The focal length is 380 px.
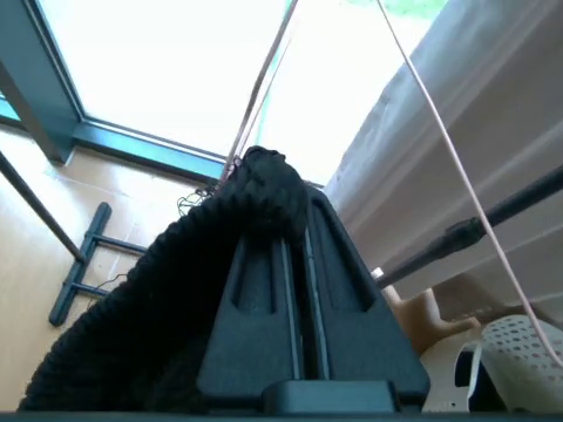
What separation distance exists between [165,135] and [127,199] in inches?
10.36

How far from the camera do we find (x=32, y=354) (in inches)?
39.60

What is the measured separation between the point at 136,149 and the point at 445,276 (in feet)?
3.439

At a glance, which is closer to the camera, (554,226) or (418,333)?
(554,226)

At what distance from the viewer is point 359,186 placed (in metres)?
0.764

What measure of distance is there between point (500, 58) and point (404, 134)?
0.173 metres

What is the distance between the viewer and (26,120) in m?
1.078

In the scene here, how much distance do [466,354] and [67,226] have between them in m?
1.240

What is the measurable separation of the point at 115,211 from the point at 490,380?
4.226ft

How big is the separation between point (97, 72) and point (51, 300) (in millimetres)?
696

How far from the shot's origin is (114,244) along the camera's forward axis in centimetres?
117.5

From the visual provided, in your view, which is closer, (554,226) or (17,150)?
(554,226)

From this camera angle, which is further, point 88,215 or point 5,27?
point 88,215

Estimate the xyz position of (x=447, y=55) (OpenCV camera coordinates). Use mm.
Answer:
(212, -199, 494)

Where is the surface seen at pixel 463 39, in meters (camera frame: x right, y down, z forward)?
(0.220, -0.208, 0.467)

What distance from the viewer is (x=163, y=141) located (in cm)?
131.7

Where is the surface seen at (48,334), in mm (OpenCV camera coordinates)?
(-666, 355, 1037)

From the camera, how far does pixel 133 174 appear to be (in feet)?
4.262

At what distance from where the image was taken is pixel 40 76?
1.045 metres

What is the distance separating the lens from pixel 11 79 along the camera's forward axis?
94.1cm

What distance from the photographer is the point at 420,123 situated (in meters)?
0.572
